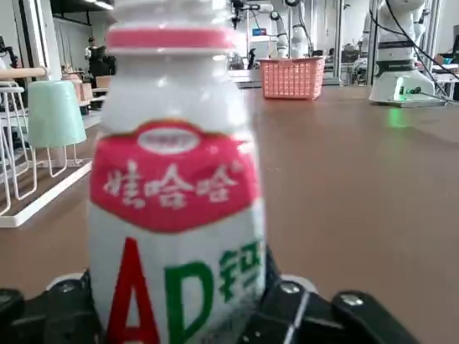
**From the tips of the fingers, how far is it to the bottle at (176, 214)?
A) 23.8 cm
B) 39.8 cm
C) 8.5 cm
D) 14.2 cm**
C

**Determine the vertical component, in the gripper camera image, of the red label at (170, 177)'s offset from the gripper's pointing line.
A) up by 5.3 cm
B) down by 5.3 cm**
A

